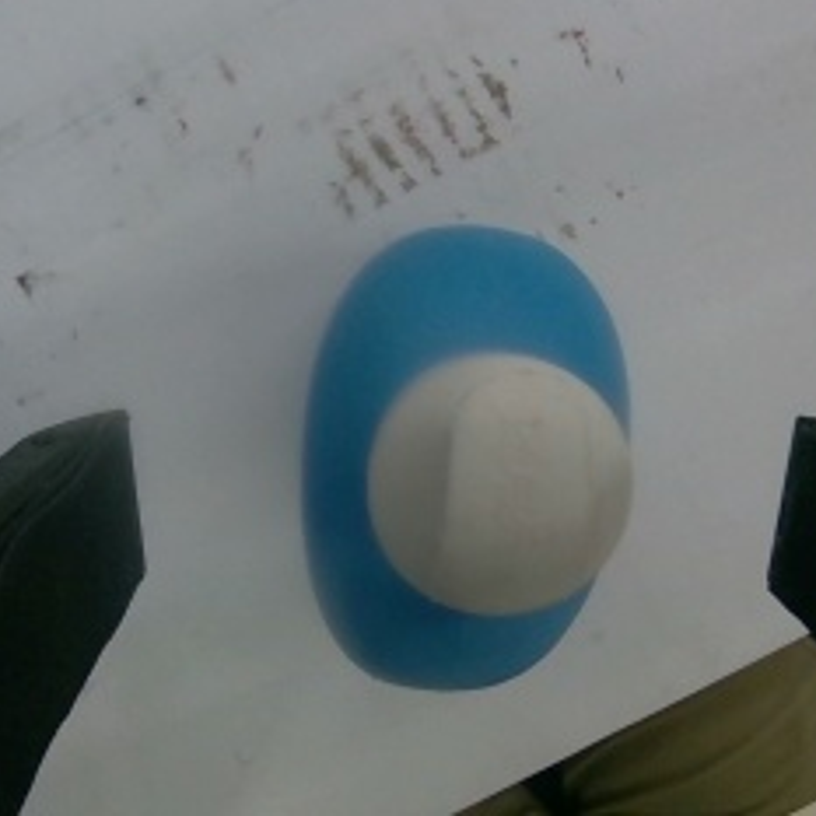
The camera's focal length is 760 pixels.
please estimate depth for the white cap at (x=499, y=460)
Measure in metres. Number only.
0.085

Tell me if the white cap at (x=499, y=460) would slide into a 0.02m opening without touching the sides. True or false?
false

